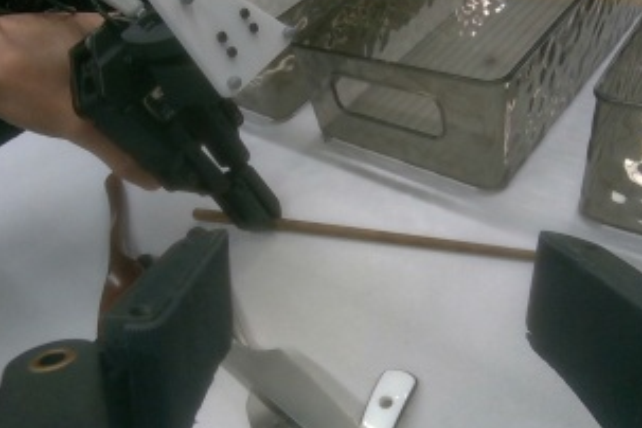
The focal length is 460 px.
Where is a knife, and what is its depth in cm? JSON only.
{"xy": [265, 369], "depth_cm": 22.2}
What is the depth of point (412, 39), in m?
0.402
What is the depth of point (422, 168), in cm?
30.1
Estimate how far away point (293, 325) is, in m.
0.249
